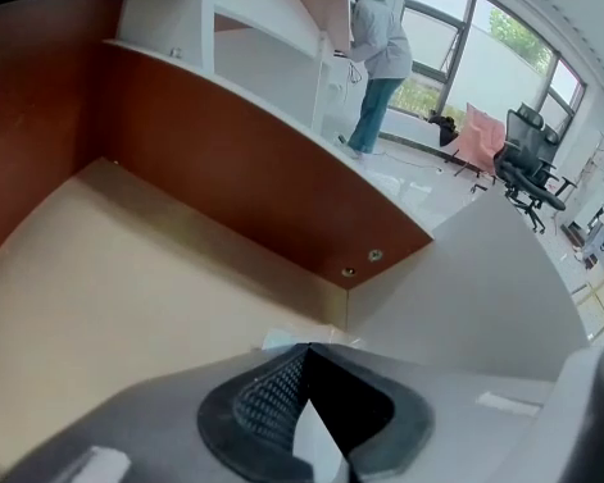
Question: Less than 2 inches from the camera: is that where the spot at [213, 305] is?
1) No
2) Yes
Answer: 1)

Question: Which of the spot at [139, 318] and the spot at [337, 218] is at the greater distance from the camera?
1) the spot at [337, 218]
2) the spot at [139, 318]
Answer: 1)

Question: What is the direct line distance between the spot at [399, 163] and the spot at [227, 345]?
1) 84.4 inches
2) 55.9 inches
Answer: 1)

